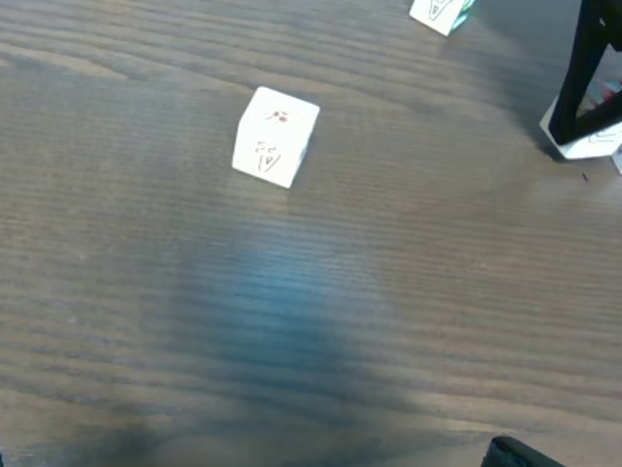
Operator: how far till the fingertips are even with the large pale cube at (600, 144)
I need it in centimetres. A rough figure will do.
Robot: 20 cm.
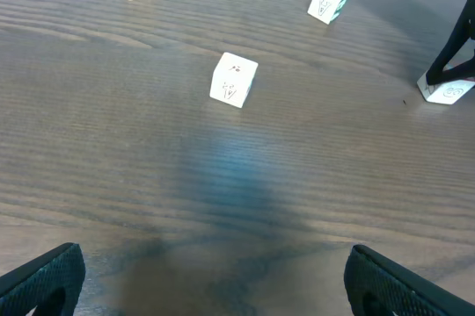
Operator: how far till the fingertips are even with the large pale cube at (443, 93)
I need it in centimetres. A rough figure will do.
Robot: 21 cm.
